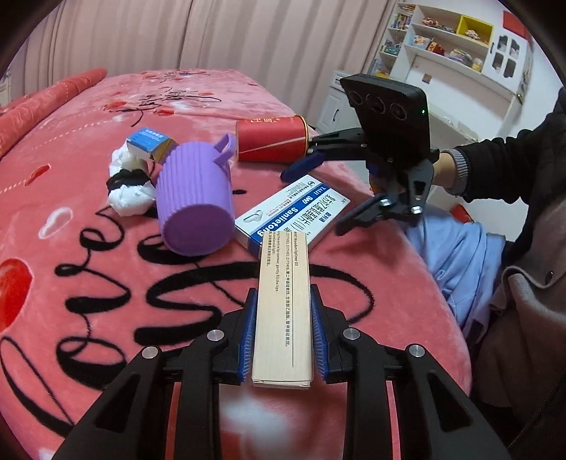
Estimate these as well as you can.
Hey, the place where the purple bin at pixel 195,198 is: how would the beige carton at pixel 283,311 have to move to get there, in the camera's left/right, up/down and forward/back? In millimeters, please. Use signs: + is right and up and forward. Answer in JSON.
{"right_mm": -55, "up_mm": 60, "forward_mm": 27}

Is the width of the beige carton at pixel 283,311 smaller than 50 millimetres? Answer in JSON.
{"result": true}

